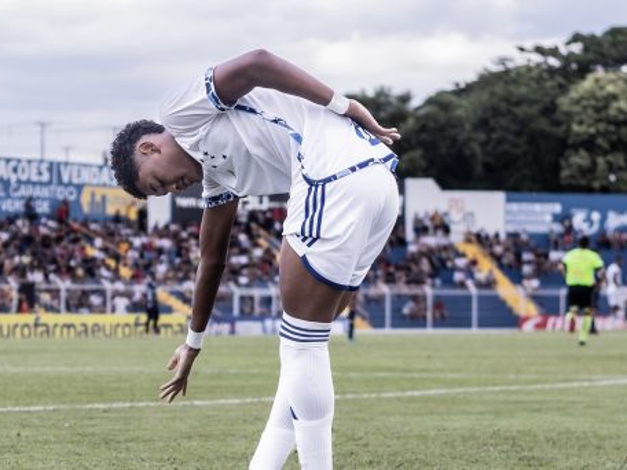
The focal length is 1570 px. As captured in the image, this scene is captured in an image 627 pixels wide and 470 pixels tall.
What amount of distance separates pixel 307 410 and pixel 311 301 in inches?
17.3

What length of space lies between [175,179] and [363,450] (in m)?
4.67

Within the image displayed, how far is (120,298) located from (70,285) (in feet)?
6.46

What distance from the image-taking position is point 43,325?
1672 inches

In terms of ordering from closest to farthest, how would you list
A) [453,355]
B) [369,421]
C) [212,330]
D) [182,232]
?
1. [369,421]
2. [453,355]
3. [212,330]
4. [182,232]

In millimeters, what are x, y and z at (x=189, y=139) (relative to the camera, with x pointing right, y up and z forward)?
(-502, 386, 6341)

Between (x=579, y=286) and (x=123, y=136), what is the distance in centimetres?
2952

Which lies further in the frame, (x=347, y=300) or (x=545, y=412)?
(x=545, y=412)

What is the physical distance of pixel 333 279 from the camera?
6205 mm

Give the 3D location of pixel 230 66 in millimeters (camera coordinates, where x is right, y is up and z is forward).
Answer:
(-328, 665, 6203)

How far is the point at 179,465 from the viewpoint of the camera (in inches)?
377

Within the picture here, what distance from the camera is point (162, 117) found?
6.32 metres

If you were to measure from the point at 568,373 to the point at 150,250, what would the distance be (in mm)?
32368

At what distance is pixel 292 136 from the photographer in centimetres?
639

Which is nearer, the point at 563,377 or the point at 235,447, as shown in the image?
the point at 235,447

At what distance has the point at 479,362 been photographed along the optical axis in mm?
26200

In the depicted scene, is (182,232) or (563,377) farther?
(182,232)

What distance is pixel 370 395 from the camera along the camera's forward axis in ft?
55.5

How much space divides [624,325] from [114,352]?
3183 centimetres

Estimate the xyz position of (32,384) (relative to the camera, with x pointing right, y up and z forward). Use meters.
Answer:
(-3.30, -1.75, 18.42)

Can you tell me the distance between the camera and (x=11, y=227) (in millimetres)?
50143

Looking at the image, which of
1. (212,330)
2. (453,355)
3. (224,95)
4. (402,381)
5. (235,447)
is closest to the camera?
(224,95)

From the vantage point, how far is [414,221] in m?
63.3
